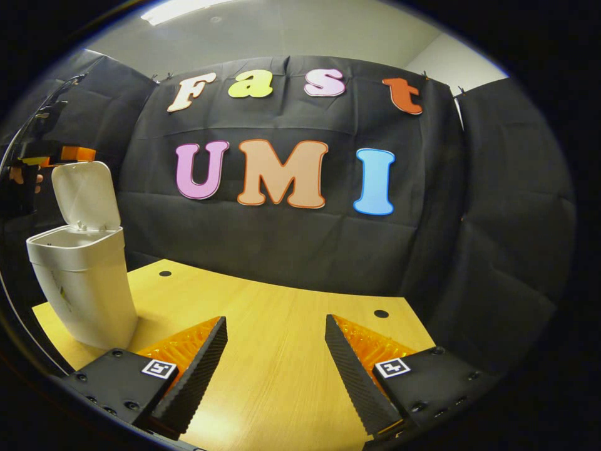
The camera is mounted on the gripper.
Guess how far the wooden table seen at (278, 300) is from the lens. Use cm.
Approx. 62.2 centimetres
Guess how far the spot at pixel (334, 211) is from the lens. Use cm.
Approx. 78.6 centimetres
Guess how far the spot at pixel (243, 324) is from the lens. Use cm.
Approx. 45.3 centimetres
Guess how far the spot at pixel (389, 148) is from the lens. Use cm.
Approx. 73.7 centimetres
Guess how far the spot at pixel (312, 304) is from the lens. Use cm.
Approx. 62.4 centimetres
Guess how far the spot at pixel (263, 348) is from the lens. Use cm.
Approx. 37.2 centimetres
